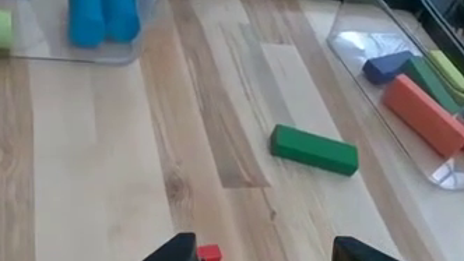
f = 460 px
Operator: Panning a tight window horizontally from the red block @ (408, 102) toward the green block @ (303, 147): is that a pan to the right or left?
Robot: left
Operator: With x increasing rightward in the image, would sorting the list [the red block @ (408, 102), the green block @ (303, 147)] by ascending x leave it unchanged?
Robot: no
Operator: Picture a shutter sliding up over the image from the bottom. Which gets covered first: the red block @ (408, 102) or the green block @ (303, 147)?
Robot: the green block
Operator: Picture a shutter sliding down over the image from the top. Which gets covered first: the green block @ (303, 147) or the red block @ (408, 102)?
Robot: the red block
